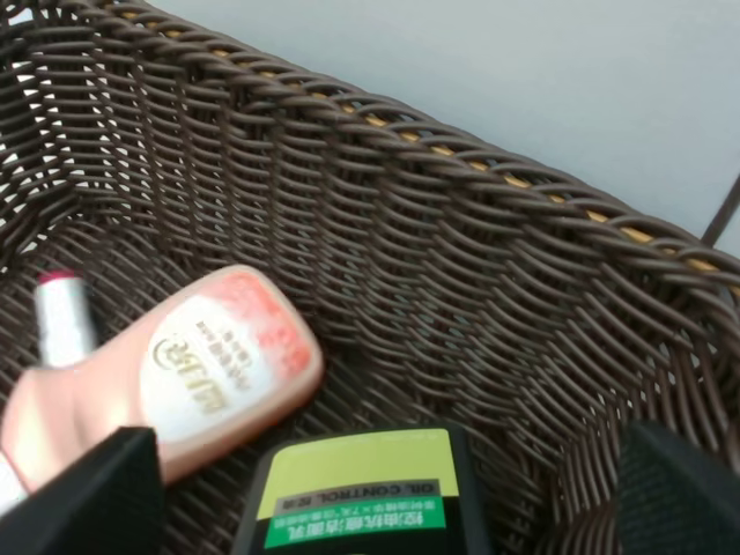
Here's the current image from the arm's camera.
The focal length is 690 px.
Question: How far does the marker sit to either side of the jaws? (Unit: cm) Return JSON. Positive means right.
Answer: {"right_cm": -11.8}

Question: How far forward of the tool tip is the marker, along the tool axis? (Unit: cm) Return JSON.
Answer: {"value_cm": 14.0}

